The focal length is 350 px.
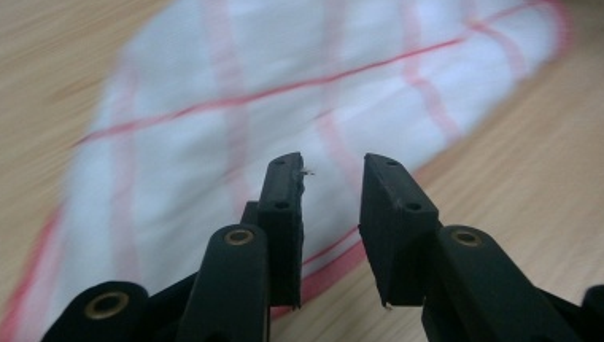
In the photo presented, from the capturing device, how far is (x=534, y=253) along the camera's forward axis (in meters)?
0.13

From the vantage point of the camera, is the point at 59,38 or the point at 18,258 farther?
the point at 59,38

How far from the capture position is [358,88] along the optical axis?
174 mm

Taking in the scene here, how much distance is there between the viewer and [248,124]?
164 mm

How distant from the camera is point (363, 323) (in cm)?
12.0

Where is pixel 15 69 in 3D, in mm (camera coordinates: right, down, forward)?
(-157, -56, 187)

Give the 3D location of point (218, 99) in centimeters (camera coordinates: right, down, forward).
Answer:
(-4.2, -3.6, 17.3)

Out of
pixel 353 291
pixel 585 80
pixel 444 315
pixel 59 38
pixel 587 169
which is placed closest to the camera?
pixel 444 315

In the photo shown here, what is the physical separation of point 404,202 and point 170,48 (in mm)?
171

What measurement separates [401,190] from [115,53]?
18.4 cm

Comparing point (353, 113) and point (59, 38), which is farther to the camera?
point (59, 38)

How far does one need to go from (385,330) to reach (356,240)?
1.30 inches

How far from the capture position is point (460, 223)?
5.42 inches

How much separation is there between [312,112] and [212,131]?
0.05m

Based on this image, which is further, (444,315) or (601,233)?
(601,233)

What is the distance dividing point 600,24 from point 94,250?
0.927 feet

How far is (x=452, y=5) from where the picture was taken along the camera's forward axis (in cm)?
20.0

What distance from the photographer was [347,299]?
0.12 meters

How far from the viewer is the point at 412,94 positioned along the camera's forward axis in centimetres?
17.1

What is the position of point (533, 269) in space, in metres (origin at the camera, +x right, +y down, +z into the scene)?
(0.086, 0.037, 0.128)

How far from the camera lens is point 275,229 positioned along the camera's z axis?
7.1 centimetres

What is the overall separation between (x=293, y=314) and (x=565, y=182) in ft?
0.41

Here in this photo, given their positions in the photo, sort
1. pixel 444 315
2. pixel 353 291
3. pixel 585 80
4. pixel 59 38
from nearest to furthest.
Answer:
pixel 444 315, pixel 353 291, pixel 585 80, pixel 59 38
